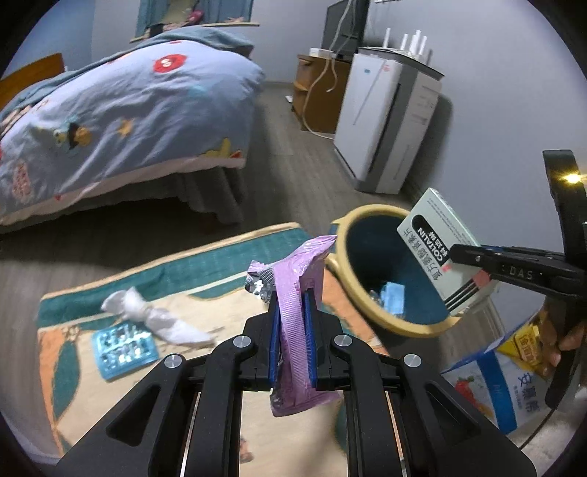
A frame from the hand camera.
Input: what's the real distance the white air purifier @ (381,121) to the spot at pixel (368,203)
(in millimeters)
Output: 335 millimeters
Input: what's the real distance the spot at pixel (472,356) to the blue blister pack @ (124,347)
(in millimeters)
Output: 649 millimeters
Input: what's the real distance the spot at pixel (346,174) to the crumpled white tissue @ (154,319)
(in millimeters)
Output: 969 millimeters
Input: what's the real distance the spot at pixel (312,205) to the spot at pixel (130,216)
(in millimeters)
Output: 668 millimeters
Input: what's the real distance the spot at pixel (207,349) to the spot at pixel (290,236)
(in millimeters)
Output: 211 millimeters
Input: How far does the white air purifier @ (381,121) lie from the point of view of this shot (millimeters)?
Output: 683 millimeters
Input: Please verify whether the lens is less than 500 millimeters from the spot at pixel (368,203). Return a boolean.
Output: false
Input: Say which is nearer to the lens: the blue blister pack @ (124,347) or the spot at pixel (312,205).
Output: the blue blister pack @ (124,347)
